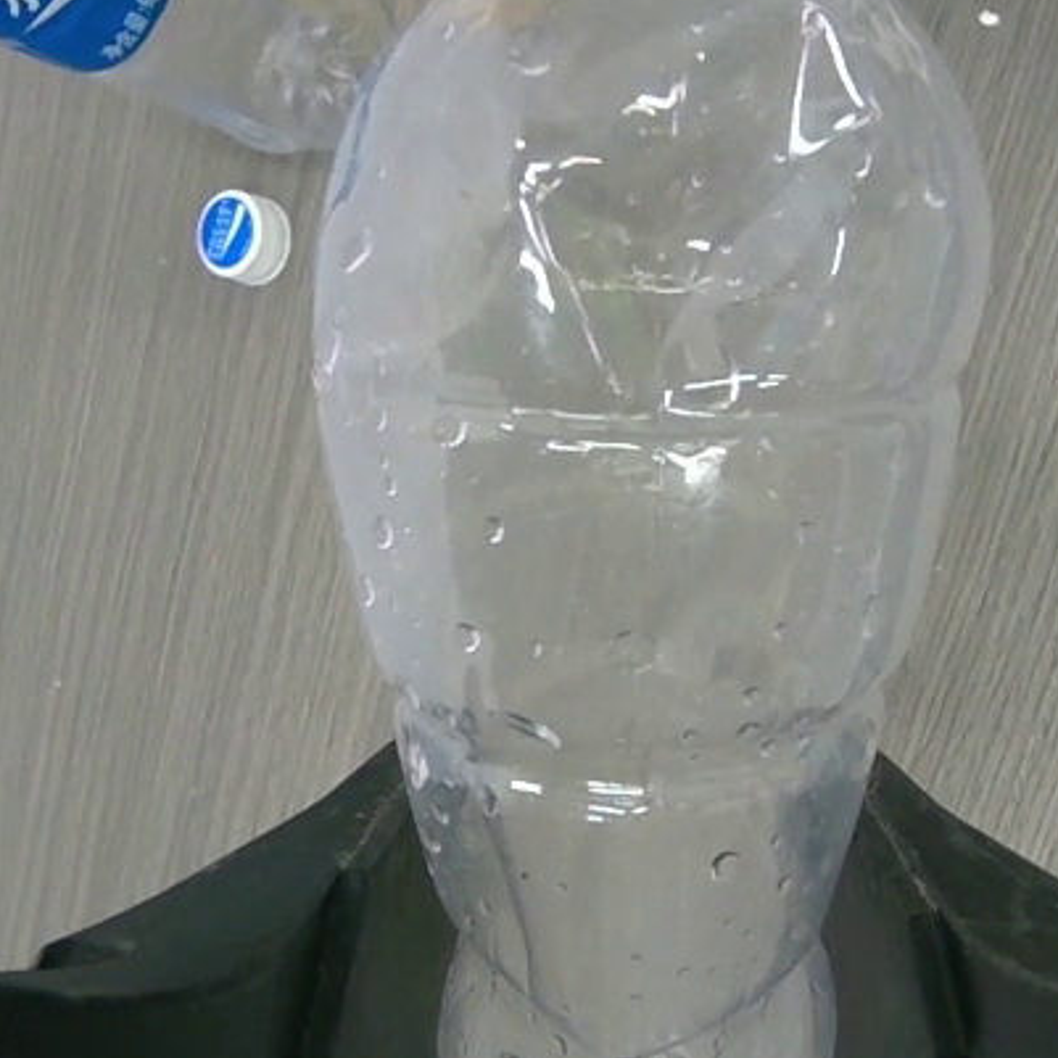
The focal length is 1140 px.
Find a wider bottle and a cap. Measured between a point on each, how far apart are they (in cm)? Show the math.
Wider bottle: at (244, 38), depth ≈ 31.9 cm
Cap: at (244, 236), depth ≈ 38.8 cm
Gap across the image ≈ 4.2 cm
Depth gap = 38.8 - 31.9 = 6.9 cm
Distance = sqrt(gap across the image^2 + depth gap^2) = sqrt(4.2^2 + 6.9^2) = 8.1 cm
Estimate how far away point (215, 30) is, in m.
0.308
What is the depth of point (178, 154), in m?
0.418
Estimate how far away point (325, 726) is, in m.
0.402
